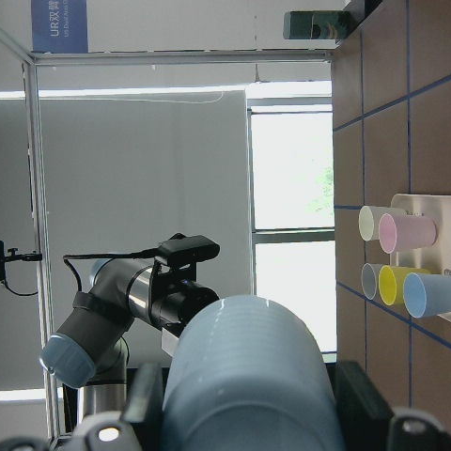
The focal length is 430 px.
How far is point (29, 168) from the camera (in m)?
1.23
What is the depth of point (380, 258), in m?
1.06
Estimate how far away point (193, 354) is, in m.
0.15
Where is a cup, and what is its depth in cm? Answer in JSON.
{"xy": [432, 295], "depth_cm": 69.8}
